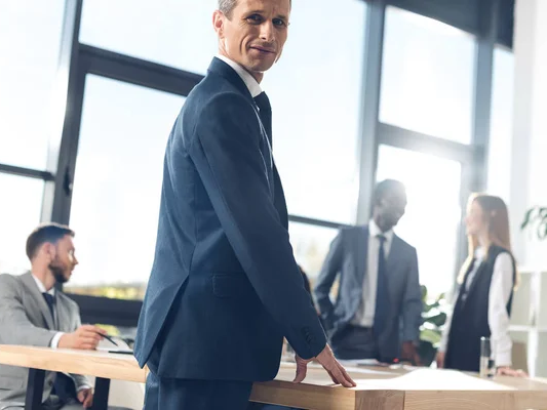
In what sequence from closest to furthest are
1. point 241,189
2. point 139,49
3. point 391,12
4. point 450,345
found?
point 241,189 < point 450,345 < point 139,49 < point 391,12

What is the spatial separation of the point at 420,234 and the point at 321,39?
1.58 m

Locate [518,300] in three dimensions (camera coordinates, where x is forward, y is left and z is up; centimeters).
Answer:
(550, -165, -65)

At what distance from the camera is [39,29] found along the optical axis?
436cm

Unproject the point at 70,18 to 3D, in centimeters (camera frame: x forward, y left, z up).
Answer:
(441, 109, 100)

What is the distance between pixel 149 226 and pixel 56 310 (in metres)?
1.37

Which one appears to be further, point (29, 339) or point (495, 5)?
point (495, 5)

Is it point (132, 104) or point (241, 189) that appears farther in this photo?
point (132, 104)

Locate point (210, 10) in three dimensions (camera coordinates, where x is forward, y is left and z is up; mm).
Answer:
(4998, 381, 1185)

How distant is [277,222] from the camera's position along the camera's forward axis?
1.39 metres

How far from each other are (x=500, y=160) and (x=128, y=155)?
10.1 ft

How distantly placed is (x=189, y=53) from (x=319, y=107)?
3.38 feet

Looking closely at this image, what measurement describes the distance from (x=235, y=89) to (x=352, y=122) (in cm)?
422

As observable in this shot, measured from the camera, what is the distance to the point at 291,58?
5350 mm

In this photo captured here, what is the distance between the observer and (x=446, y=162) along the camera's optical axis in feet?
20.3

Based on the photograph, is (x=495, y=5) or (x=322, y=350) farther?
(x=495, y=5)

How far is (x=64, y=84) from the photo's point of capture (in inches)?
172

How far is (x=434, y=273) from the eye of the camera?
6.02 m

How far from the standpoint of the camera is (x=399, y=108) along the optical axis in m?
5.89

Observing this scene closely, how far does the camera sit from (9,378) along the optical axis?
2876 mm

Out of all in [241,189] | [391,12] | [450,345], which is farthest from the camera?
[391,12]

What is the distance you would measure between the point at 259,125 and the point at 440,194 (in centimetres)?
484

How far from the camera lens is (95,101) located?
4494 mm
